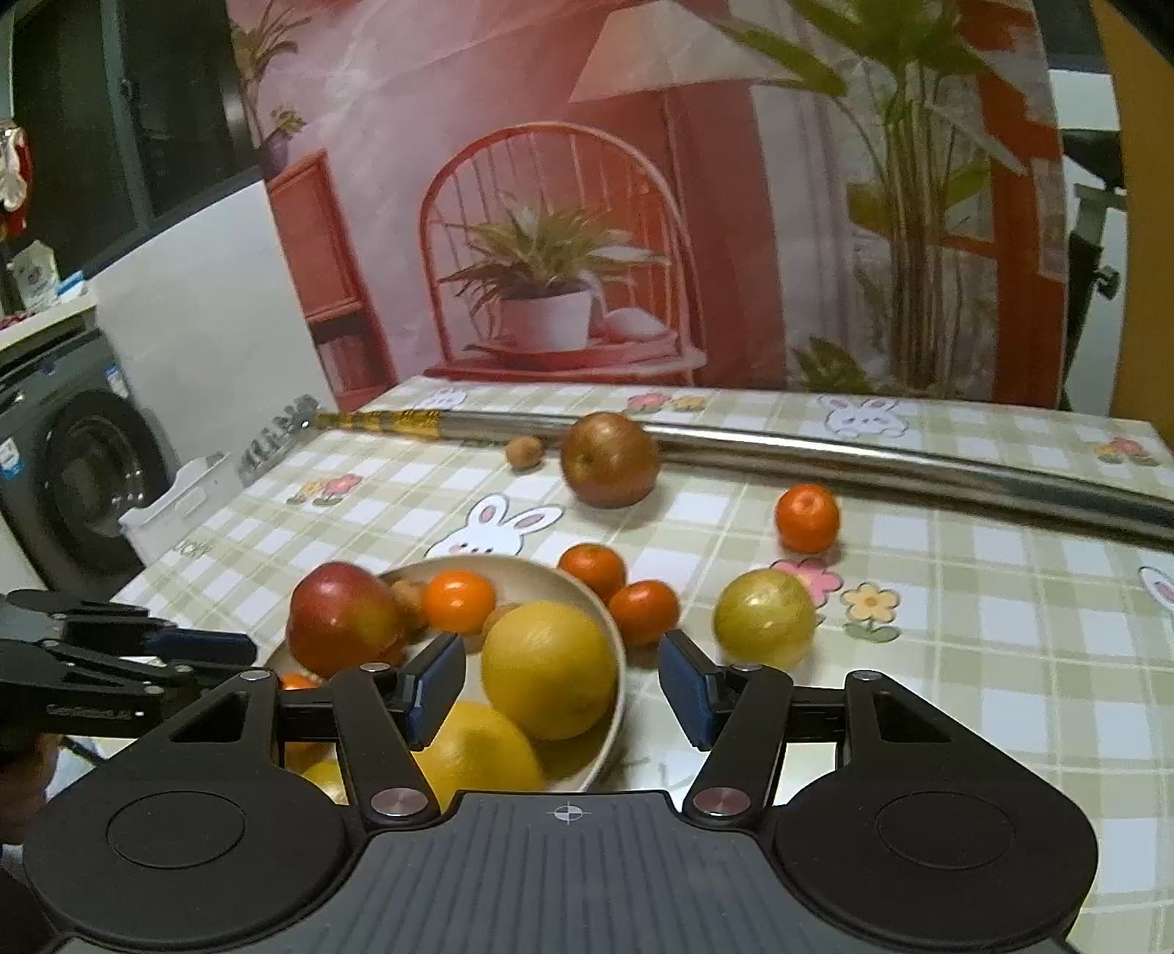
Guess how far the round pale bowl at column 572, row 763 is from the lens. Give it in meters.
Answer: Approx. 0.211 m.
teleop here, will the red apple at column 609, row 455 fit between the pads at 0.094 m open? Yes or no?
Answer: Yes.
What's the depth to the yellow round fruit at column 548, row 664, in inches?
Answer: Approx. 7.6 in.
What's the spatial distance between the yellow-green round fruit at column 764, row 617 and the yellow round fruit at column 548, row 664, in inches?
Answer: Approx. 3.7 in.
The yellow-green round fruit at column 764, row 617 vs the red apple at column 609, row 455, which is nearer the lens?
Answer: The yellow-green round fruit.
